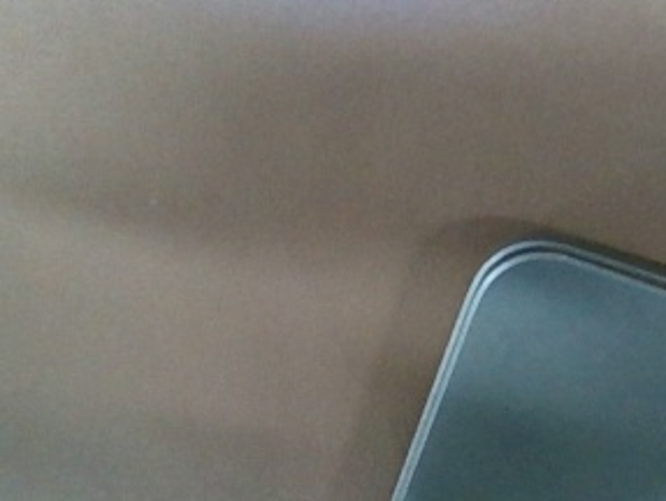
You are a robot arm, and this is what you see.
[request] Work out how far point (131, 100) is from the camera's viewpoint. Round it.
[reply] approx. 13 centimeters
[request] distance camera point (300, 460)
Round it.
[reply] approx. 15 centimeters
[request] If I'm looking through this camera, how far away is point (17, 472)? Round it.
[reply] approx. 15 centimeters
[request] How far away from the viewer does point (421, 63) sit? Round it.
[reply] approx. 12 centimeters
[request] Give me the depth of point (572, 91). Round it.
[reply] approx. 12 centimeters
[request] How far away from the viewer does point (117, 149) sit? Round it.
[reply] approx. 13 centimeters
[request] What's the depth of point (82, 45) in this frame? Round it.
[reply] approx. 13 centimeters
